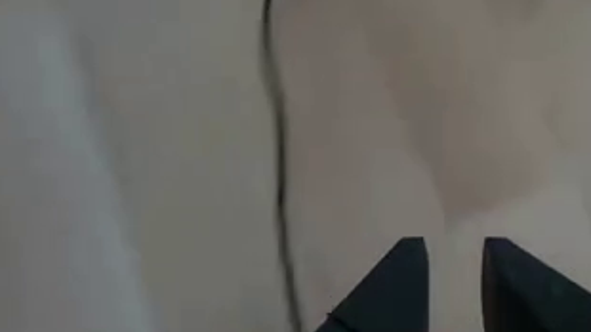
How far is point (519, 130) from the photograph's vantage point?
0.622 feet

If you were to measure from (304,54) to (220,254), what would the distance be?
6.6cm

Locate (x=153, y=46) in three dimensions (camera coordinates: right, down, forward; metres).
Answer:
(-0.042, -0.036, 0.194)

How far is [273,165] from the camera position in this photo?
0.185 meters

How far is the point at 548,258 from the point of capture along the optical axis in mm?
179

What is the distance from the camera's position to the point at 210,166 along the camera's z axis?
7.28 inches

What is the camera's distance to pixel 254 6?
0.199m

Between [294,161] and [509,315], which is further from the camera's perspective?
[294,161]

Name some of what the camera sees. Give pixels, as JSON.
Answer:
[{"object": "cord", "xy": [275, 96]}]

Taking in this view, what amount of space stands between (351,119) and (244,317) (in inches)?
2.57

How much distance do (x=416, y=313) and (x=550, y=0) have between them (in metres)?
0.166

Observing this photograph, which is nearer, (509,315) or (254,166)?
(509,315)

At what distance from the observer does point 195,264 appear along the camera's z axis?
0.178 meters

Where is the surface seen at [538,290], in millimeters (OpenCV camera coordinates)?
(32, 16, 78)

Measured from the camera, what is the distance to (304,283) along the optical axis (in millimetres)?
176

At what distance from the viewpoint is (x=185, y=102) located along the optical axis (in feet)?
0.622

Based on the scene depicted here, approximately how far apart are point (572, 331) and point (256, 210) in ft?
0.404
